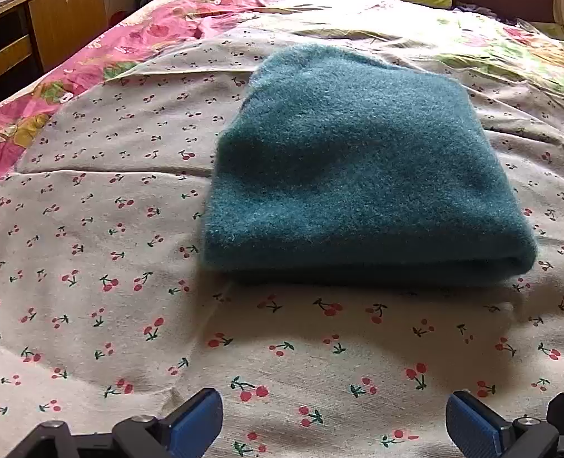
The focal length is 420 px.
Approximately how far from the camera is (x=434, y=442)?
6.86 inches

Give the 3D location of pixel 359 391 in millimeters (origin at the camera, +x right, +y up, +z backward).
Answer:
(38, -81, -194)

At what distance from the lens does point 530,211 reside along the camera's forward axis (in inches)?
12.95

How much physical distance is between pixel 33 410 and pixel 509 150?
491 mm

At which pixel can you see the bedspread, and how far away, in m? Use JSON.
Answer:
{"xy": [52, 303], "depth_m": 0.260}

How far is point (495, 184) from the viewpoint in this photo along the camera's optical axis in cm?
25.7

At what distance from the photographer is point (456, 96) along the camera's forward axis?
34.8cm

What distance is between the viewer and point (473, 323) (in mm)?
240

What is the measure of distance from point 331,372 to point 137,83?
450 mm

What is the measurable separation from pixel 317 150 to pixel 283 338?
12.8 cm

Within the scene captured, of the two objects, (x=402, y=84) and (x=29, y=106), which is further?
(x=29, y=106)

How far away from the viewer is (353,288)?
0.256 meters

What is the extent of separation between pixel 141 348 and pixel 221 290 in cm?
6.2

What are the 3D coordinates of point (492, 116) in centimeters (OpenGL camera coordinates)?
(25.1, 14.9, -45.3)

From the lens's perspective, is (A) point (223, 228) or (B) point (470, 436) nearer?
(B) point (470, 436)

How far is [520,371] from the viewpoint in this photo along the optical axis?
0.215 meters

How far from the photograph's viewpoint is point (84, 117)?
0.462 meters

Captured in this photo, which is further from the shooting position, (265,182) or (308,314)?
(265,182)
